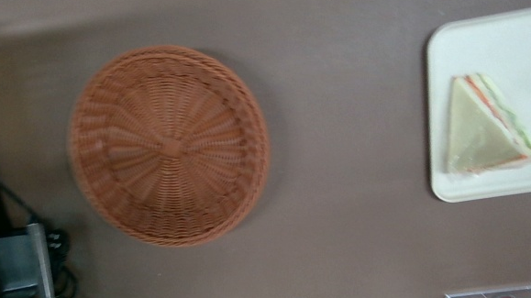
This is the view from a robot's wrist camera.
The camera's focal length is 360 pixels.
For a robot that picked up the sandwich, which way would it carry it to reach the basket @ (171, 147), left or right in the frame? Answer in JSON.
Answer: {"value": "left"}
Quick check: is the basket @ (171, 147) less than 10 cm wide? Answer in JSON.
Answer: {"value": false}
